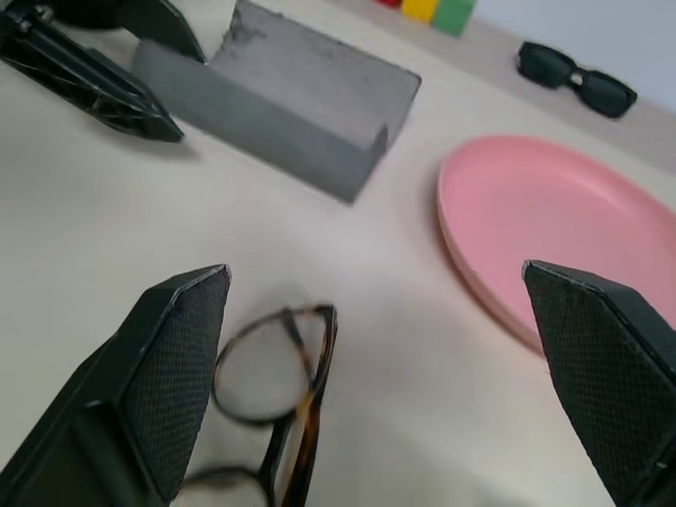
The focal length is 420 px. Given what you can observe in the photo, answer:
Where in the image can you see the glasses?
(268, 391)

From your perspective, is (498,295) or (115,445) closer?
(115,445)

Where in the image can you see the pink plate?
(549, 231)

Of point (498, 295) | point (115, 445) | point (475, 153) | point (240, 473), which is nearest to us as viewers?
point (115, 445)

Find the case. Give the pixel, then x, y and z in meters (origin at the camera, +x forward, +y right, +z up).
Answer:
(285, 107), at (0.231, -0.026, 0.081)

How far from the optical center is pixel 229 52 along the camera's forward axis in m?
0.299

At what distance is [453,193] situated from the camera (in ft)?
0.855

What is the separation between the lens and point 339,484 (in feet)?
0.473

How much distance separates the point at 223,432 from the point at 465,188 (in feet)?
0.669

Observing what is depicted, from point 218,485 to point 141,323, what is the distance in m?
0.093

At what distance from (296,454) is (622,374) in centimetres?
11.3

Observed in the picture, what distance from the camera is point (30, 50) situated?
7.68 inches

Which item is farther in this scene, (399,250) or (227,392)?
(399,250)

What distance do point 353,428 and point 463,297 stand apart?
94 mm

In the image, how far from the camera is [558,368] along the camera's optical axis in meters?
0.087

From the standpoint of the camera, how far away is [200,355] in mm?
82

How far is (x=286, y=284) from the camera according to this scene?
192mm

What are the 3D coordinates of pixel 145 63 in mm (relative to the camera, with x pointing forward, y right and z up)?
(237, -108, 109)

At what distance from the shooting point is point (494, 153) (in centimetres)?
29.9

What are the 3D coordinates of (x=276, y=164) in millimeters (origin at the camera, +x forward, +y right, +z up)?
(247, -34, 52)
